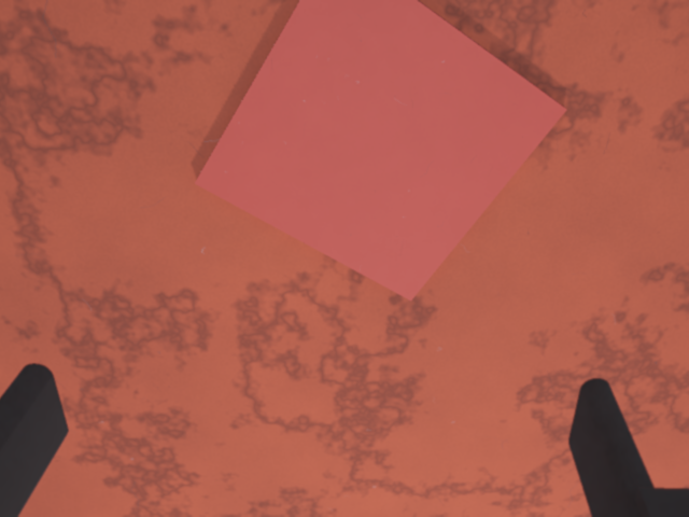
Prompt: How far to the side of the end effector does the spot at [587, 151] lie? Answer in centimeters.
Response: right 6.7 centimeters

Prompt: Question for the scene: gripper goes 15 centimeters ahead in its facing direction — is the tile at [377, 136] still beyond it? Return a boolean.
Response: false

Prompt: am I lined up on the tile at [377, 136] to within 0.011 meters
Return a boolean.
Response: false

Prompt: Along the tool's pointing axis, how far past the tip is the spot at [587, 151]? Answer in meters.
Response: 0.086 meters

